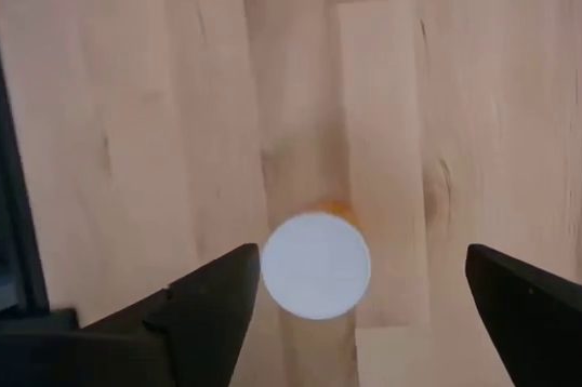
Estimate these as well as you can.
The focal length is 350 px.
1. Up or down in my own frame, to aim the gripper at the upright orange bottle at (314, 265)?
down
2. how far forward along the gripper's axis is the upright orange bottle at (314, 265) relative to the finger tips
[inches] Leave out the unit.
1.1
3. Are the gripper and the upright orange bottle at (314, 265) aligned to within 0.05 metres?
yes
